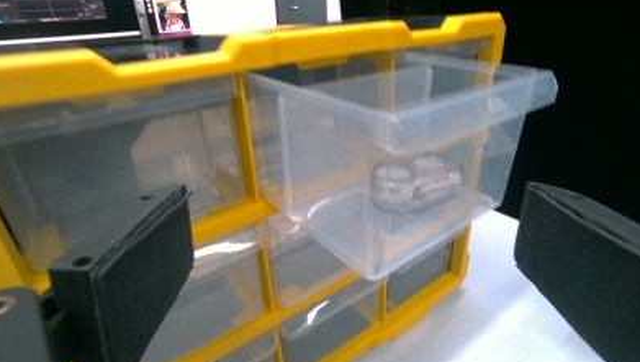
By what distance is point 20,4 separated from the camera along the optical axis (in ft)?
4.278

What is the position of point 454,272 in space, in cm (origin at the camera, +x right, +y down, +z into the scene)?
(16.2, 11.1, 43.2)

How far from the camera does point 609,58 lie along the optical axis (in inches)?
36.88

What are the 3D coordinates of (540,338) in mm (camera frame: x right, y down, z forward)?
(233, 166, 377)

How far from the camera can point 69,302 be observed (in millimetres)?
58

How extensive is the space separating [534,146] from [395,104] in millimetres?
1190

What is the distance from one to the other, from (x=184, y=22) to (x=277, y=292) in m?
1.628

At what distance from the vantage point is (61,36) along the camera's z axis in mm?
1403

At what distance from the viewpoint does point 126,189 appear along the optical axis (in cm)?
17.9

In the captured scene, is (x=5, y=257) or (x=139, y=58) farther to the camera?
(x=139, y=58)

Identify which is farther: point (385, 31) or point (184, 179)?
point (385, 31)

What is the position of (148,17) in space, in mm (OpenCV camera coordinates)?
(-743, -707, 1506)

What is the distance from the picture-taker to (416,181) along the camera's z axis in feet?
0.529

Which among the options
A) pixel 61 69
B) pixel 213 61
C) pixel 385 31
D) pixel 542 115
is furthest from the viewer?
pixel 542 115

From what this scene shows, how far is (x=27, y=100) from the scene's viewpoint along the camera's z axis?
13.5 cm

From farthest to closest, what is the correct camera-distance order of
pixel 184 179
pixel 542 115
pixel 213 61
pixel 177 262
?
pixel 542 115, pixel 184 179, pixel 213 61, pixel 177 262

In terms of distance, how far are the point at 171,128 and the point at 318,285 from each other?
16.9cm

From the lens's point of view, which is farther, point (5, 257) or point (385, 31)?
point (385, 31)

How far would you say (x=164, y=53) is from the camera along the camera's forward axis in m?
0.203

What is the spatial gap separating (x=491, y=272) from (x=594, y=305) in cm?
43.8

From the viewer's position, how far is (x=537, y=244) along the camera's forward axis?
3.50 inches

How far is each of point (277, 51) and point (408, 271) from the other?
275 mm

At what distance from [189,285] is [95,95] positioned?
12.4 centimetres
